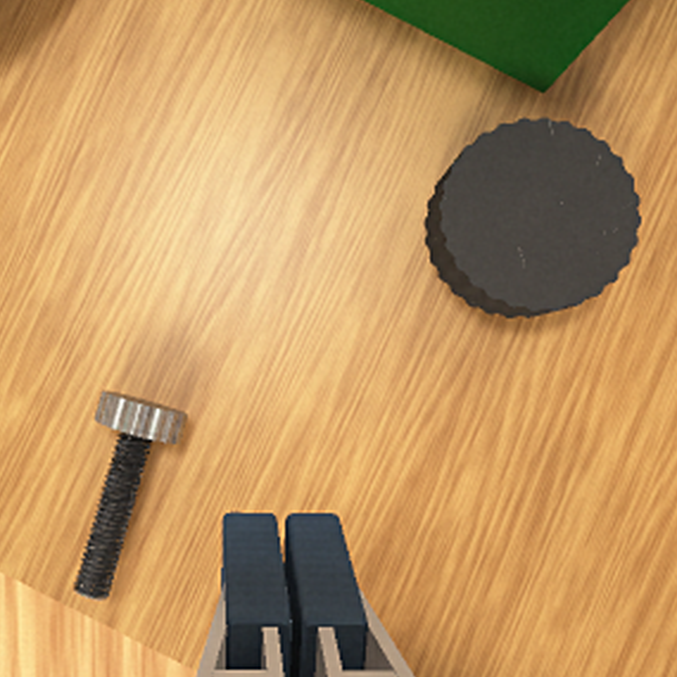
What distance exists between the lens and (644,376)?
0.247 m

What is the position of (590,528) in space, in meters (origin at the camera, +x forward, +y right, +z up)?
(0.243, 0.066, -0.050)

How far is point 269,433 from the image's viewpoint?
23.8 centimetres

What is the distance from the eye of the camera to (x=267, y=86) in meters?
0.243

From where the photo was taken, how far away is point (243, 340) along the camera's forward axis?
23.9cm

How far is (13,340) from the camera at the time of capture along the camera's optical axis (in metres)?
0.234

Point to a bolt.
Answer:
[122, 483]

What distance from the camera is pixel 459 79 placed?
0.812ft

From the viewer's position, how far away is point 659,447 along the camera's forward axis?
9.68 inches

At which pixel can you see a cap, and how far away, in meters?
[533, 219], 0.223 meters

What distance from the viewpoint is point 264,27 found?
24.4 cm
